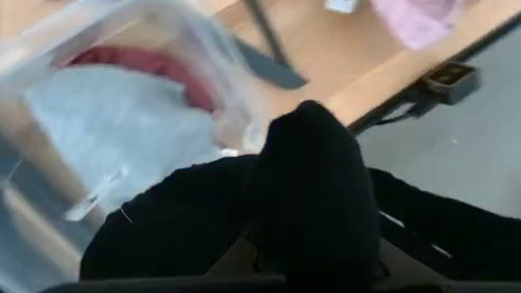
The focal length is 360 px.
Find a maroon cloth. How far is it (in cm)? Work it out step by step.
Position in the image: (134, 58)
Edges: (88, 49), (206, 89)
Apparent size = sqrt((206 - 88)**2 + (89 - 49)**2) = 125 px
Real size ~ 11.0 cm
Depth = focal length * real size / apparent size = 360 * 11.0 / 125 = 31.7 cm
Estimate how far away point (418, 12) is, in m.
0.328
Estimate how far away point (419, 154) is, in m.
1.663
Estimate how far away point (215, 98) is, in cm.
36.6
